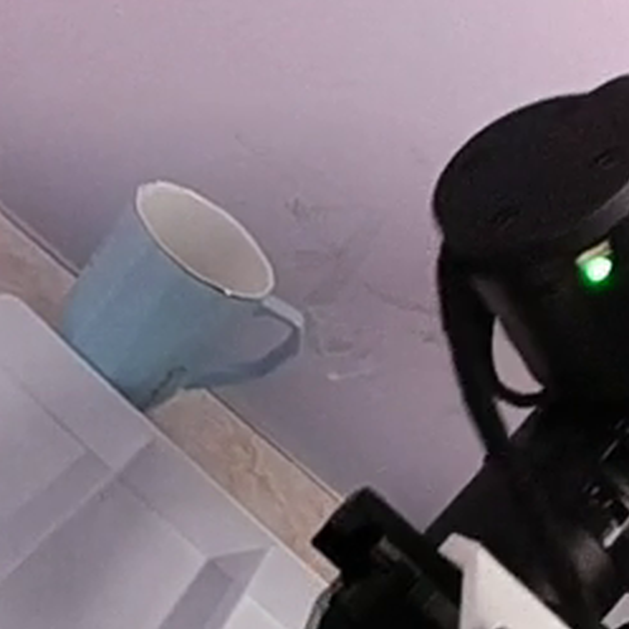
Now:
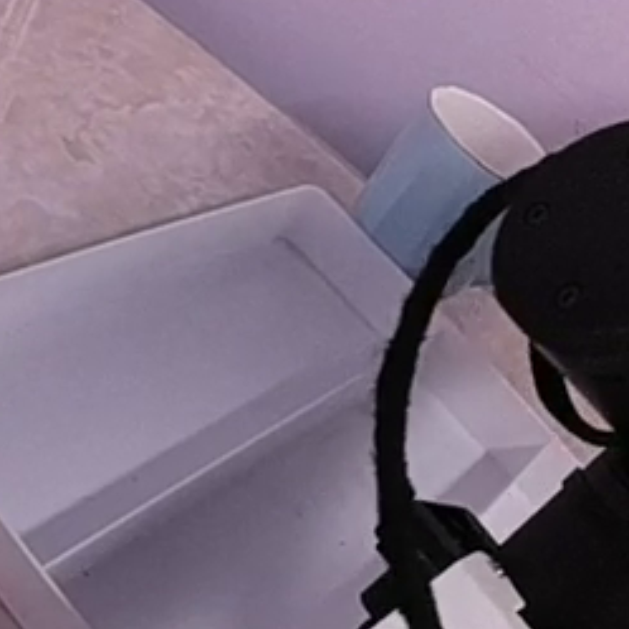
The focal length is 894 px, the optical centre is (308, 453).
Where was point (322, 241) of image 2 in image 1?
[26, 352]
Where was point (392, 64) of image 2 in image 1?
[106, 147]
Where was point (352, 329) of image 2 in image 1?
[67, 451]
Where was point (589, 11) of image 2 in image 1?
[311, 90]
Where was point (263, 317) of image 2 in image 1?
out of view
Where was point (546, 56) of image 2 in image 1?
[265, 137]
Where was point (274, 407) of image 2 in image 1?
out of view
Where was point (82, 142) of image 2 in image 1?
out of view
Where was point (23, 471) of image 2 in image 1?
out of view
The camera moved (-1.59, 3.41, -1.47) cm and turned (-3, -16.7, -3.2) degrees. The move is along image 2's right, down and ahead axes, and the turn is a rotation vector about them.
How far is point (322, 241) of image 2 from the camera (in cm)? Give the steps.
In image 1: (26, 352)
Lens distortion: too large to triangulate
Depth by eye ≈ 46.5 cm
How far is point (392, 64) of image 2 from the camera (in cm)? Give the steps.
In image 1: (106, 147)
Lens distortion: too large to triangulate
Depth by eye ≈ 59.5 cm
